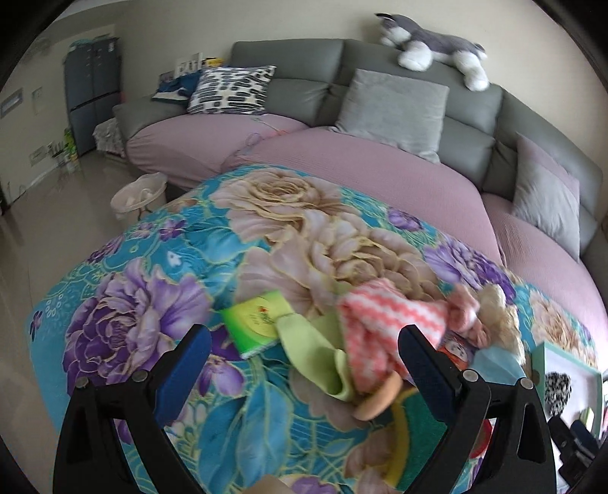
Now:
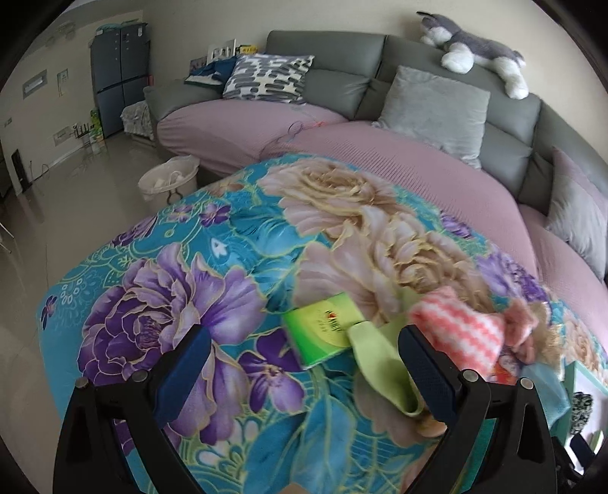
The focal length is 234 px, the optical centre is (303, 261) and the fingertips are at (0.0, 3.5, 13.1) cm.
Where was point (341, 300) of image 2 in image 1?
[273, 296]
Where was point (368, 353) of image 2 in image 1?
[296, 342]
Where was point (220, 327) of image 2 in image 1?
[175, 326]
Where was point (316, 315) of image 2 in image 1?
[249, 310]
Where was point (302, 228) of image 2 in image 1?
[245, 236]
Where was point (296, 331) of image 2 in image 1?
[232, 325]
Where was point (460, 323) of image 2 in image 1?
[388, 311]
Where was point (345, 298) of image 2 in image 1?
[277, 294]
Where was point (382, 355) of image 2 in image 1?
[311, 344]
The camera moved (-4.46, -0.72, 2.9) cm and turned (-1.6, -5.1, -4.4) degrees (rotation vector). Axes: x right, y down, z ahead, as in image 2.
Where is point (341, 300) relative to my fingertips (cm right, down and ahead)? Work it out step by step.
In image 1: (273, 296)
Lens distortion: small
Corrected for the turn = (273, 296) rotated by (1.6, 5.1, 4.4) degrees = (292, 288)
Disparity in x = 292 - 341 = -49 px
Pixels from centre = 292 - 303 = -11 px
Depth = (focal length * move right - pixels from centre * move ahead) / disparity = (234 * (-4.46) - (-11) * 2.9) / (-49) = (-1043.64 - (-31.9)) / (-49) = -1011.74 / (-49) = 20.6 cm
Right of the camera = (x - centre x) * depth / focal length = (341 - 303) * 20.6 / 234 = 3.3 cm
Down from the camera = (y - centre y) * depth / focal length = (300 - 261) * 20.6 / 234 = 3.4 cm
Offset = (right, down, depth) - fingertips = (3.3, 3.4, 20.6) - (0.0, 3.5, 13.1) = (3.3, -0.1, 7.5) cm
Is that point where the fingertips would close? no
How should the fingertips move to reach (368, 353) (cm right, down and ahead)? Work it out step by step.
In image 1: (296, 342)
Lens distortion: too large to triangulate
Depth: about 16.4 cm
Right of the camera: about 5.0 cm
Down from the camera: about 7.0 cm
Offset = (right, down, depth) - fingertips = (5.0, 7.0, 16.4) - (0.0, 3.5, 13.1) = (5.0, 3.5, 3.3) cm
Is that point where the fingertips would close? no
